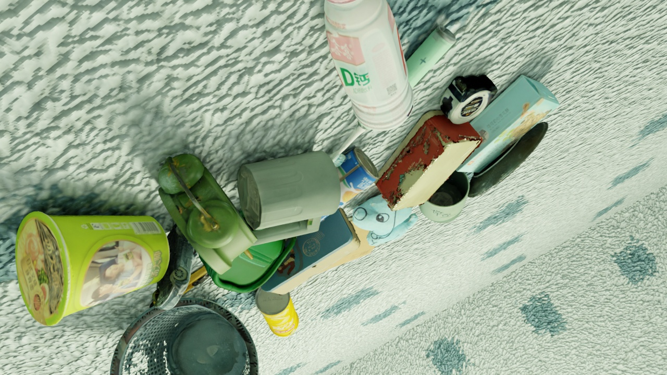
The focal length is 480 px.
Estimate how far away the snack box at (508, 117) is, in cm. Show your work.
Edge pixels: (456, 170), (550, 91)
True span across the line of sight ≈ 19.3 cm
Span in pixels = sqrt((550 - 456)^2 + (170 - 91)^2) = 123 px
Distance = focal length * true span / span in pixels = 480 * 19.3 / 123 = 75.3 cm
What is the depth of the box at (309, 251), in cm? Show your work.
Edge pixels: (260, 289), (352, 226)
True span across the line of sight ≈ 17.8 cm
Span in pixels = sqrt((352 - 260)^2 + (289 - 226)^2) = 112 px
Distance = focal length * true span / span in pixels = 480 * 17.8 / 112 = 76.3 cm
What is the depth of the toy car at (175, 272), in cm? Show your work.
Edge pixels: (175, 225), (156, 307)
True span across the line of sight ≈ 10.2 cm
Span in pixels = sqrt((175 - 156)^2 + (307 - 225)^2) = 84 px
Distance = focal length * true span / span in pixels = 480 * 10.2 / 84 = 58.3 cm
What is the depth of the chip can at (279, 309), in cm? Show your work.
Edge pixels: (261, 288), (281, 336)
True span across the line of sight ≈ 11.1 cm
Span in pixels = sqrt((281 - 261)^2 + (336 - 288)^2) = 52 px
Distance = focal length * true span / span in pixels = 480 * 11.1 / 52 = 102.5 cm
